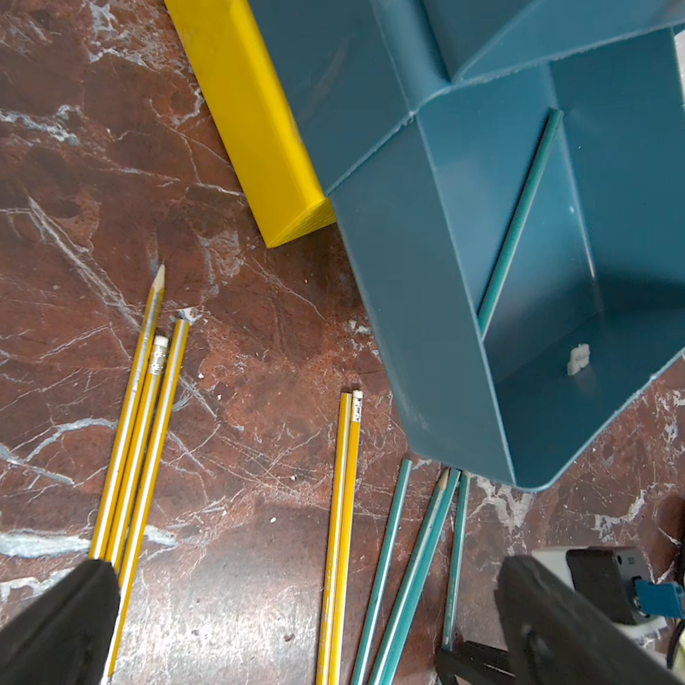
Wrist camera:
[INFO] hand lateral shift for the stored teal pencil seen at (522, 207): right by 5 inches
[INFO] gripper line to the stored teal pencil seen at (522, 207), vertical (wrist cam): up by 2 inches
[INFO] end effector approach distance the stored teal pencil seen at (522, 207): 7 inches
